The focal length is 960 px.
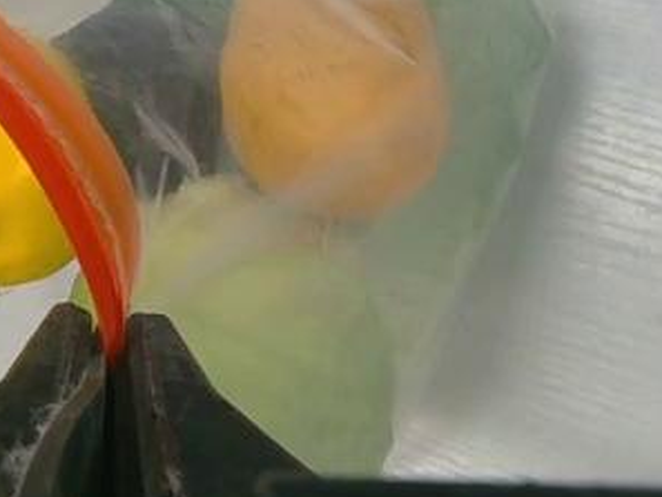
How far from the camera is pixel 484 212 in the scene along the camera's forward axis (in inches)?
14.28

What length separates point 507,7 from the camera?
361 mm

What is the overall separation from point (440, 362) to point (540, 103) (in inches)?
3.96

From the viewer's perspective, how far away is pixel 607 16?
14.13 inches

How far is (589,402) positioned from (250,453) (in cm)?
28.5

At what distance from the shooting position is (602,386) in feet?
1.169

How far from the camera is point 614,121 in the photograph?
35.8 cm

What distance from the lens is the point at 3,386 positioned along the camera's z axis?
0.335 feet

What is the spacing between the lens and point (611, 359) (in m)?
0.355

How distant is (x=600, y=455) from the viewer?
1.166ft

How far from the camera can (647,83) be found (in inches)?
13.97

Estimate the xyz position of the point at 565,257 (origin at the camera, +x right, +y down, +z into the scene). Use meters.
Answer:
(0.079, 0.003, 0.361)

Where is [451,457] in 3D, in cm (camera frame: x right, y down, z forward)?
(4.1, 7.6, 37.1)

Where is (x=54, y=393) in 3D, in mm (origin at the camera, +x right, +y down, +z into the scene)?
(-30, 16, 103)

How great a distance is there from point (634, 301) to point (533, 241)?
0.038 meters
